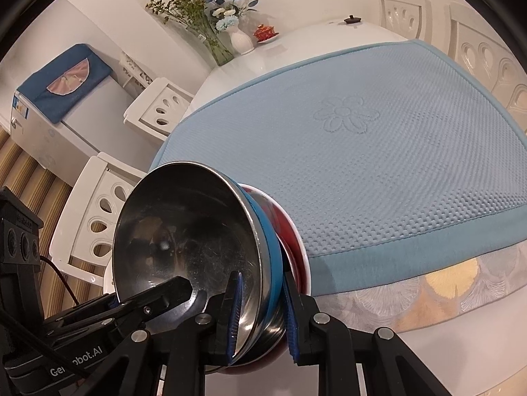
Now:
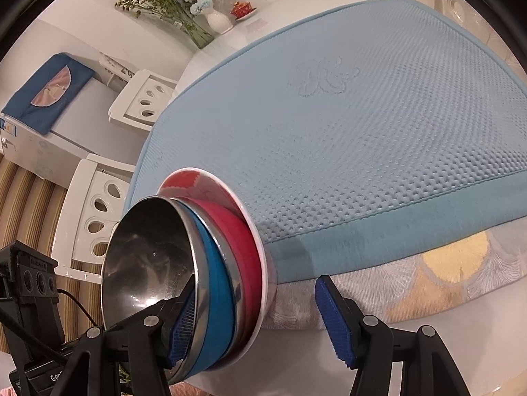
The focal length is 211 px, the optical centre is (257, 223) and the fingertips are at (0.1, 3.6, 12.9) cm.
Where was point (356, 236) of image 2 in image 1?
[372, 259]
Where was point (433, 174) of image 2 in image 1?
[437, 211]
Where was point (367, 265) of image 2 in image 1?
[381, 283]
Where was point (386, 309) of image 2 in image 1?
[395, 320]
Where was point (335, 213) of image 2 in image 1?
[355, 239]
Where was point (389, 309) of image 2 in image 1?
[397, 320]
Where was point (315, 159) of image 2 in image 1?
[339, 190]
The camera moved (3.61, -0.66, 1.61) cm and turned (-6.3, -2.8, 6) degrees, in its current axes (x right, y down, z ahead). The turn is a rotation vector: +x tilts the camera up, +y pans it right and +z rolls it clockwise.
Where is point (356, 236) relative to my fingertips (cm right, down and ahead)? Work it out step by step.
Same point in image 1: (372, 259)
Lens distortion: too large to triangulate
Depth by eye ≈ 13.7 cm
Right of the camera ≈ 6.9 cm
Down from the camera ≈ 0.9 cm
Offset = (right, down, depth) - fingertips = (6.9, 0.9, 13.7) - (0.1, 3.6, 12.9) = (6.8, -2.7, 0.8) cm
Between the fingers? no
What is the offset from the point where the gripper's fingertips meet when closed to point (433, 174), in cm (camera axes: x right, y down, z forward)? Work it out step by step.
Same point in image 1: (437, 211)
Lens distortion: too large to triangulate
Depth by eye ≈ 11.1 cm
Right of the camera ≈ 12.8 cm
Down from the camera ≈ -3.6 cm
Offset = (right, down, depth) - fingertips = (12.8, -3.6, 11.1) - (0.1, 3.6, 12.9) = (12.7, -7.2, -1.8) cm
Between the fingers? no
